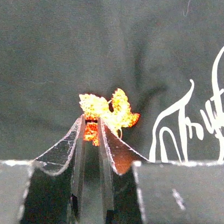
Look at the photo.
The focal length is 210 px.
Q: How far ahead along the tool axis is the brooch at (x=109, y=109) from the TCP?
A: 1.0 cm.
Q: Say whether the brooch at (x=109, y=109) is left of the gripper.
Options: Yes | No
A: No
